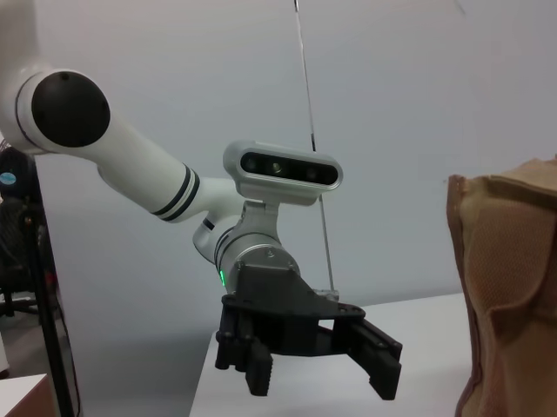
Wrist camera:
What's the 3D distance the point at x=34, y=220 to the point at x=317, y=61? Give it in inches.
44.1
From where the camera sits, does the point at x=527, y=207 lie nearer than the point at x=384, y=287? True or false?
True
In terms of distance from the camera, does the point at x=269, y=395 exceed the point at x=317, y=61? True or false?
False
